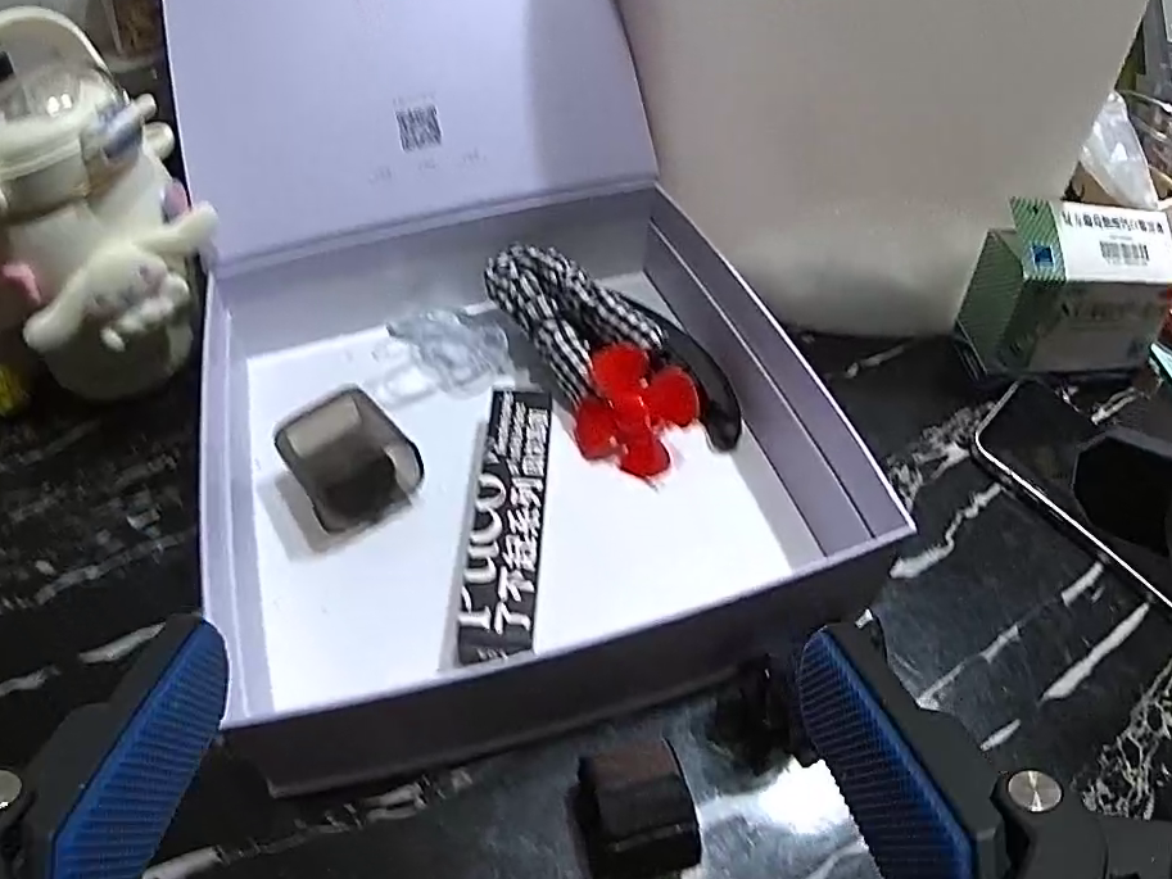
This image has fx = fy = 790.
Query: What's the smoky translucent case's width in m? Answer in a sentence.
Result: The real-world width of the smoky translucent case is close to 0.043 meters.
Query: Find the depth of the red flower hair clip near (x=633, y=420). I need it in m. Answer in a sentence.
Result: The red flower hair clip near (x=633, y=420) has a depth from the camera of 0.313 meters.
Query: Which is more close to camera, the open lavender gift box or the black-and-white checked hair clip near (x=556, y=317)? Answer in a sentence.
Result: In the depth comparison of the open lavender gift box and the black-and-white checked hair clip near (x=556, y=317), the closer one is the open lavender gift box.
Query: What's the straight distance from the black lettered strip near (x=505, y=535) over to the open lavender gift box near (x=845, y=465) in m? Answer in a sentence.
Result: The 3D distance between the black lettered strip and the open lavender gift box comes to 0.126 meters.
